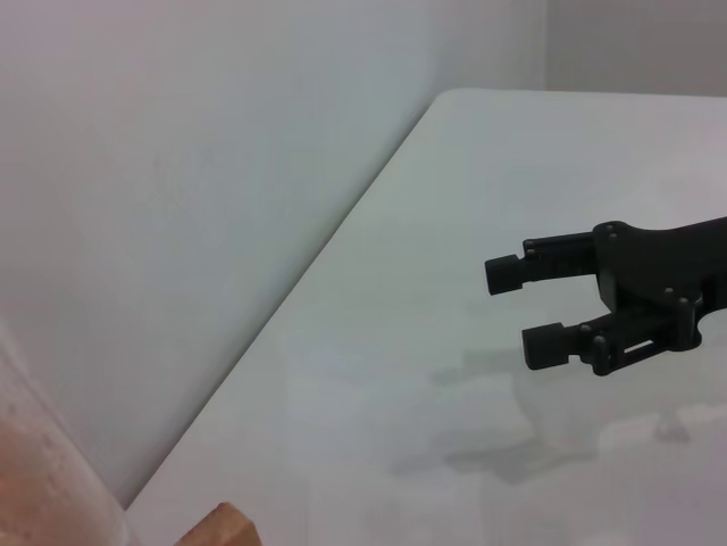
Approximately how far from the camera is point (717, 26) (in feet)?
3.229

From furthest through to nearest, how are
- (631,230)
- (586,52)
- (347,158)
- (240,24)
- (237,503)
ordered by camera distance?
(586,52) → (347,158) → (240,24) → (237,503) → (631,230)

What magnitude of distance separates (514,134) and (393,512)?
41.2cm

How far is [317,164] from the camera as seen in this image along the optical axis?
1.863ft

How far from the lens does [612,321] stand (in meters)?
0.296

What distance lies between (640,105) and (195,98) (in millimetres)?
451

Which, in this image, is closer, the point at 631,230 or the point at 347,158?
the point at 631,230

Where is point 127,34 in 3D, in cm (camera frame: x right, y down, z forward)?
(-12.1, -12.8, 37.1)

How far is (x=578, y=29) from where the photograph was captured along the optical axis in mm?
1072

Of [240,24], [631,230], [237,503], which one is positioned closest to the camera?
[631,230]

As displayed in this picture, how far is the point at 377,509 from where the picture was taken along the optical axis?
0.378m

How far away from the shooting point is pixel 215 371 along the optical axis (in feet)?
1.602

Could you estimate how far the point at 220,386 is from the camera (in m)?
0.464

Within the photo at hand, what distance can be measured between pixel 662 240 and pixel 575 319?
0.474ft

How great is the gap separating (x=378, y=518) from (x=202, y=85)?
0.902 feet

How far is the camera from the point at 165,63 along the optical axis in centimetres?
39.8

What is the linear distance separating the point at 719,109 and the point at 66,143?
573 millimetres

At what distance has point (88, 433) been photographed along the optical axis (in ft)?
1.291

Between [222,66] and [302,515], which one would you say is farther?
[222,66]

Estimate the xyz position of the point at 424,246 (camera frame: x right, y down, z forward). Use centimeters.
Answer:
(5.5, -2.4, 55.0)

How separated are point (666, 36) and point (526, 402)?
32.25 inches

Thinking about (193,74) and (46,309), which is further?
(193,74)

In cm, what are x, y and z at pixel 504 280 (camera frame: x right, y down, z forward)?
(7.5, 0.2, 34.7)
